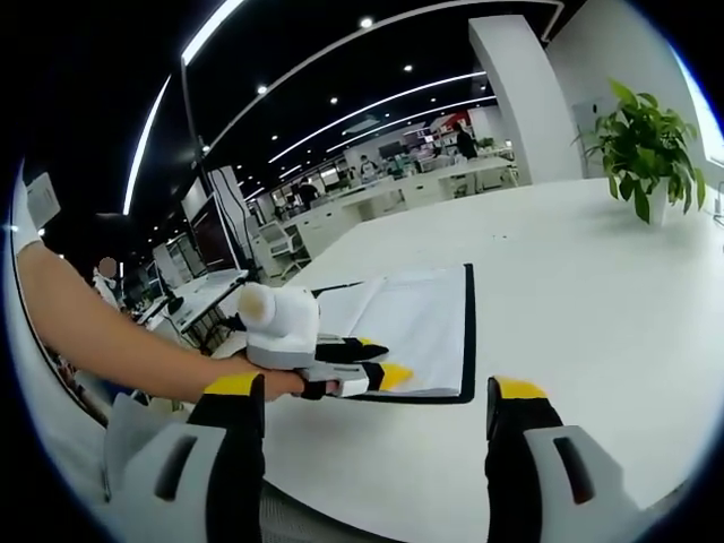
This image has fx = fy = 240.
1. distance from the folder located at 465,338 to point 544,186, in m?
0.955 metres
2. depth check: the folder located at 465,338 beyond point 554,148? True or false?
false
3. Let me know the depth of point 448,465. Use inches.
6.3 inches
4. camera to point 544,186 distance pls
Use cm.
80.4 centimetres
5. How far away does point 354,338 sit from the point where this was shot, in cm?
30.9 centimetres
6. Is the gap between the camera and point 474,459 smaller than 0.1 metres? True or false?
false
